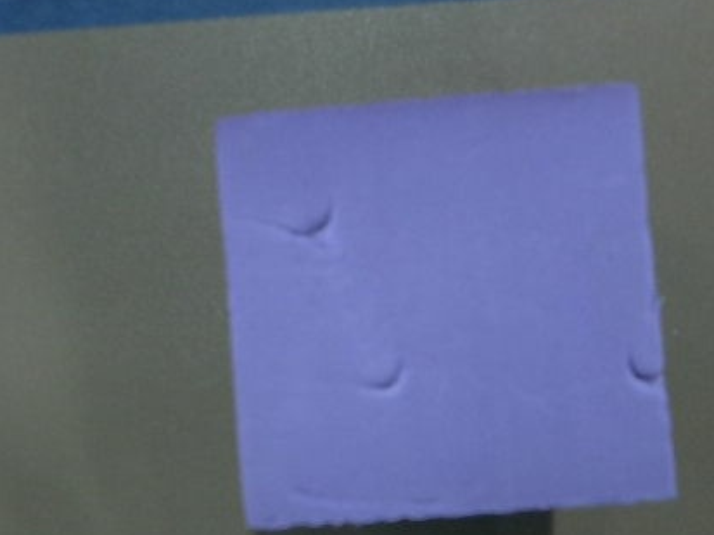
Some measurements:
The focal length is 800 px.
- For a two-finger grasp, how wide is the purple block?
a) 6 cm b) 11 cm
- a
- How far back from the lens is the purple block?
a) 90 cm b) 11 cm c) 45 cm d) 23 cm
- b
